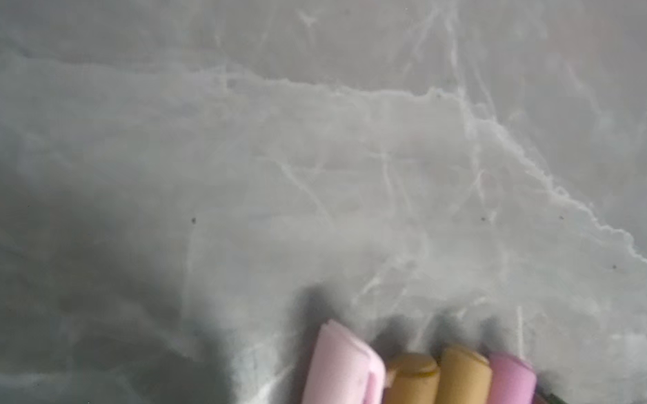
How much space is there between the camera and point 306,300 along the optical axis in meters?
0.111

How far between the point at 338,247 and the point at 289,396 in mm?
35

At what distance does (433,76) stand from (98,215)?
0.086m

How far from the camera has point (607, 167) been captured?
16.7 cm

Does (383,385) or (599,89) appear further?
(599,89)

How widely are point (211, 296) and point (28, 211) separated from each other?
0.040 m

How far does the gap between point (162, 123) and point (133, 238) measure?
22mm

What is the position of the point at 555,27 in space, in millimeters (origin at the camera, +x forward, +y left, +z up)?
(144, -64, 47)

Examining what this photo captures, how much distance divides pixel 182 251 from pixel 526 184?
0.104m

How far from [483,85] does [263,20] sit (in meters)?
0.066

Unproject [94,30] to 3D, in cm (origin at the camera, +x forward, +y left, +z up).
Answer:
(7.7, 4.1, 2.9)

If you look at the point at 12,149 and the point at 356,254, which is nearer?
the point at 12,149

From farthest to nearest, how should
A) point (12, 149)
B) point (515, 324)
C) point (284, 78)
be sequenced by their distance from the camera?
1. point (515, 324)
2. point (284, 78)
3. point (12, 149)

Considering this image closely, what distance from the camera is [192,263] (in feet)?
0.306

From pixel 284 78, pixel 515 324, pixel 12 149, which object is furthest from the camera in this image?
pixel 515 324

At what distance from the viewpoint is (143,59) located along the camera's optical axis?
3.22 inches

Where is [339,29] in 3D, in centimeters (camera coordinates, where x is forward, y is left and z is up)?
(10.5, -0.3, 3.6)

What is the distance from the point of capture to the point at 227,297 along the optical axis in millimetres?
99

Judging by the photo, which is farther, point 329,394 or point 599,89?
point 599,89

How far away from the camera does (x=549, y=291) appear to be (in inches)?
6.33

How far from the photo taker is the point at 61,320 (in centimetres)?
8.1

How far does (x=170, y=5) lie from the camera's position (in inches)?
3.28

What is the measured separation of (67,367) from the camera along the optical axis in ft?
0.271
